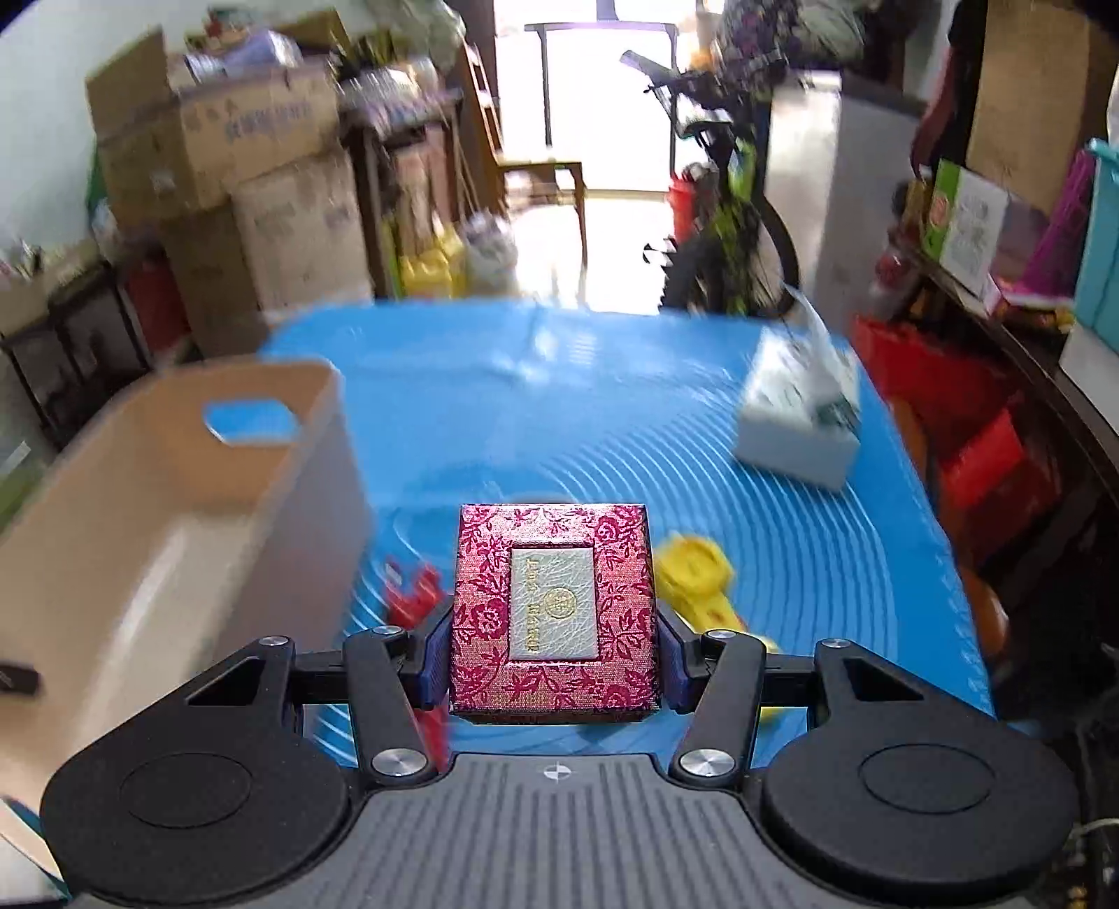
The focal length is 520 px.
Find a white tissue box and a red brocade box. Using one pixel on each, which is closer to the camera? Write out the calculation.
White tissue box: at (782, 433), depth ≈ 33.4 cm
Red brocade box: at (553, 619), depth ≈ 11.4 cm
Depths: 11.4 < 33.4
Closer: red brocade box
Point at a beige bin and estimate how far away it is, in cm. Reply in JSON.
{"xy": [165, 547], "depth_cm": 31.1}
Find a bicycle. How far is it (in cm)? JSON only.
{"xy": [736, 222], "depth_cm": 83.7}
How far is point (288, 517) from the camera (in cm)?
20.7
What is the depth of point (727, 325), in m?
0.526
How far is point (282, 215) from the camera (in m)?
0.799
